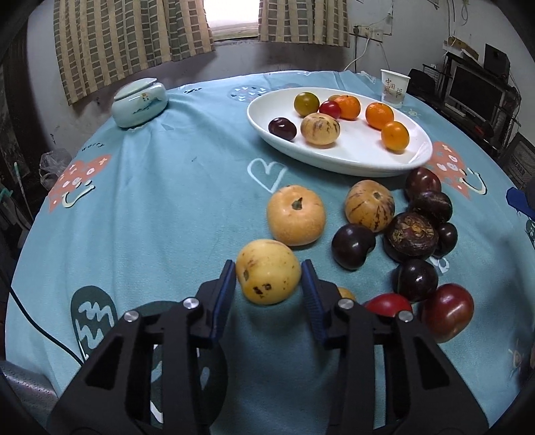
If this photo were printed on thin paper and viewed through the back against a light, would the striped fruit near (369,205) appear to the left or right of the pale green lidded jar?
left
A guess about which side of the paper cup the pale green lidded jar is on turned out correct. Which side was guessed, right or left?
left
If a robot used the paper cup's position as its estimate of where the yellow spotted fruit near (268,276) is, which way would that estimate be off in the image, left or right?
right
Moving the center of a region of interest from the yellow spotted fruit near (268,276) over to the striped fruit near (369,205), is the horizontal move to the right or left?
right
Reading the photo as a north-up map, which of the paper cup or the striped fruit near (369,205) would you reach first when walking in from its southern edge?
the striped fruit
